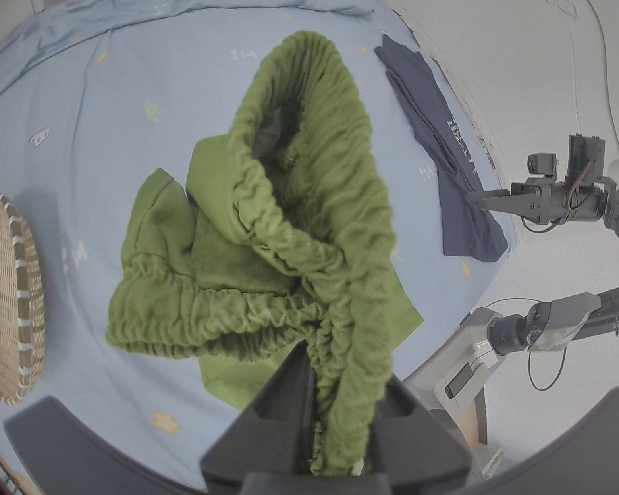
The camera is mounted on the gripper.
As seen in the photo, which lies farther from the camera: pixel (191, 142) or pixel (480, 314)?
Pixel (480, 314).
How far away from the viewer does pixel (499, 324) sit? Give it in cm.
32.6 cm.
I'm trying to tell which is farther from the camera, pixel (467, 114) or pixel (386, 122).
Pixel (467, 114).
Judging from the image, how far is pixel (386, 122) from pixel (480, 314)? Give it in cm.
50.2 cm.
